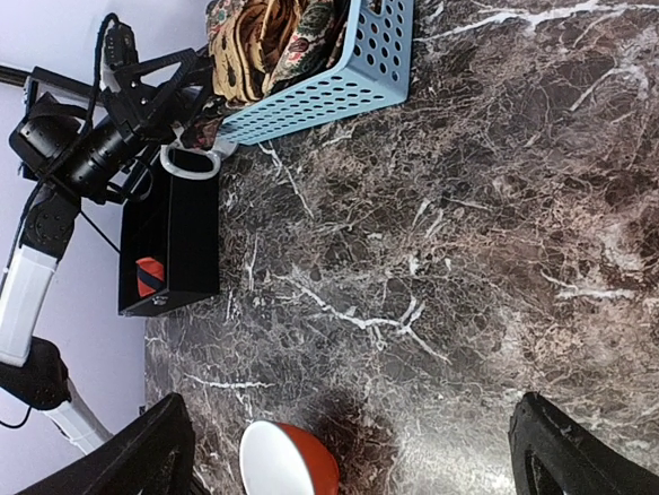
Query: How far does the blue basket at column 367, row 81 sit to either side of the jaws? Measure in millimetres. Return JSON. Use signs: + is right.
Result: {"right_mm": 11}
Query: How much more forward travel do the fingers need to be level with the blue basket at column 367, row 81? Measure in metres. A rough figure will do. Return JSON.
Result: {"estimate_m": 0.24}
